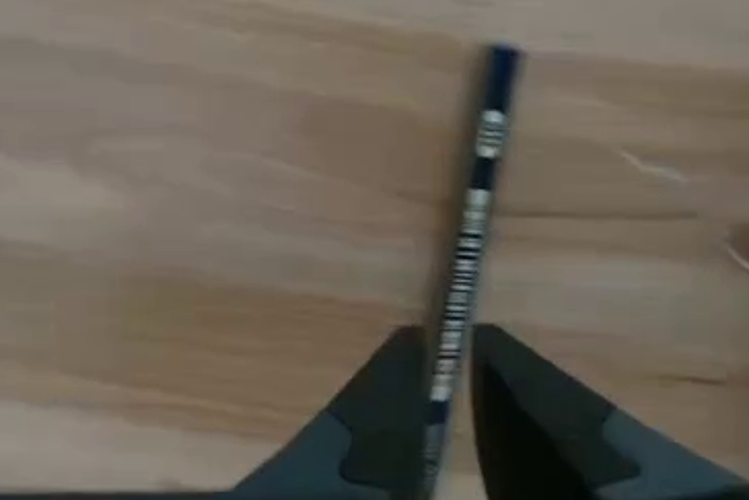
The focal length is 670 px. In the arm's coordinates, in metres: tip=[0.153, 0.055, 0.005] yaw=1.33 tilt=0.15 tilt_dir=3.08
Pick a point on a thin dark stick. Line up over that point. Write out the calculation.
Thin dark stick: at (466, 219)
Going straight down, the gripper lands at: (448, 309)
Error right in the image ≈ 0.003 m
Error up in the image ≈ 0.018 m
Image right, in the arm's axes = (cos(yaw), sin(yaw)) = (cos(1.33), sin(1.33)) = (0.238, 0.971)
Image up, in the arm's axes = (-sin(yaw), cos(yaw)) = (-0.971, 0.238)
Move = error right * image right + error up * image up = 0.003 * (0.238, 0.971) + 0.018 * (-0.971, 0.238) = (-0.017, 0.007) m
Goal = tip + move = (0.153, 0.055) + (-0.017, 0.007) = (0.136, 0.062) m
Distance to move = sqrt((-0.017)^2 + 0.007^2) = 0.018 m
Lined up already (within 0.02 m)? 0.018 < 0.02, so yes
